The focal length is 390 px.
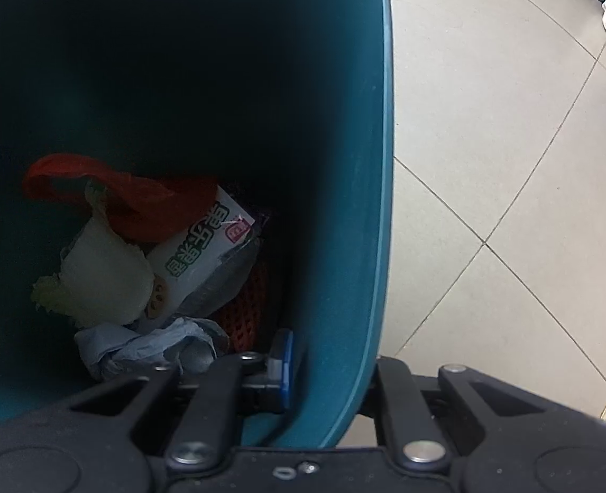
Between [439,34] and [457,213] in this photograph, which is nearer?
[457,213]

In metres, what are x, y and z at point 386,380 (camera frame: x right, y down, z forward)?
(0.019, 0.032, 0.087)

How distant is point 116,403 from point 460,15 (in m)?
0.728

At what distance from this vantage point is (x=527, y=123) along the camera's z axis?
50.4cm

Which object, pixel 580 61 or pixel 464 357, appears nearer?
pixel 464 357

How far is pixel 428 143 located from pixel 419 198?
0.265 feet

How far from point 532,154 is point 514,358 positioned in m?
0.291

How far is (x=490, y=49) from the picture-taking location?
544mm

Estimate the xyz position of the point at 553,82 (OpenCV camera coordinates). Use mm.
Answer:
(437, -292, 544)

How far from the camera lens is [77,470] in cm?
4.6

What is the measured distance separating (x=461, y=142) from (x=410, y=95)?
9.4cm

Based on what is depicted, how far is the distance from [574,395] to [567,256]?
0.621 ft

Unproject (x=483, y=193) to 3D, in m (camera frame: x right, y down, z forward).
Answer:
(0.228, -0.068, 0.456)

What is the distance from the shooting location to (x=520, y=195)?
463 mm

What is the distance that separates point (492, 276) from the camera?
16.74 inches

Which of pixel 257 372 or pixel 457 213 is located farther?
pixel 457 213

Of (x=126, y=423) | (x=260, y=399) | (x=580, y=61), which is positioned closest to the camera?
(x=126, y=423)

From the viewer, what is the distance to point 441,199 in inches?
17.60

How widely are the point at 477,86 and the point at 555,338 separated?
37.5 cm

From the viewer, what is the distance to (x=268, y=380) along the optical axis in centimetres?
9.6

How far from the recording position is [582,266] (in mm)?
443

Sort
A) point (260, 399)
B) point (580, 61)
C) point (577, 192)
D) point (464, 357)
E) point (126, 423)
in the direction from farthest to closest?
point (580, 61), point (577, 192), point (464, 357), point (260, 399), point (126, 423)

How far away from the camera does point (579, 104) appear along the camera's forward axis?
1.767 ft
